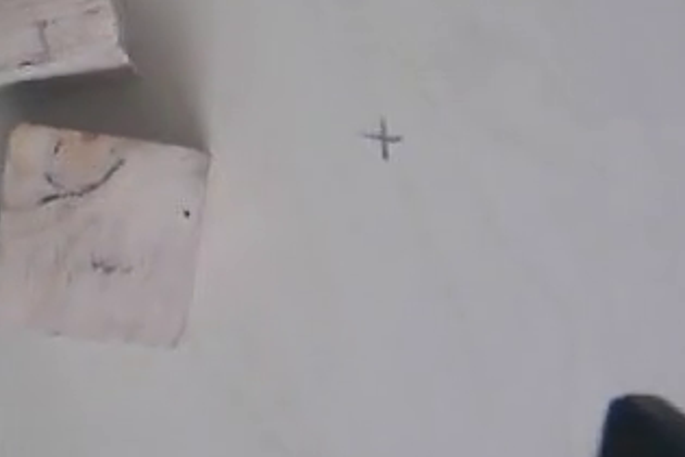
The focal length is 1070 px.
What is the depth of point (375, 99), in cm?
24.8
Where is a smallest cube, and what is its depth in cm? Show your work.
Pixel: (101, 216)
Opposite edges: (83, 338), (111, 138)
Size in pixels = sqrt((111 - 83)^2 + (338 - 138)^2) = 202 px
Actual size ≈ 3.8 cm
Distance = focal length * actual size / size in pixels = 1070 * 3.8 / 202 = 20.1 cm
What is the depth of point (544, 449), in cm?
24.9
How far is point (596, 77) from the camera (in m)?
0.252
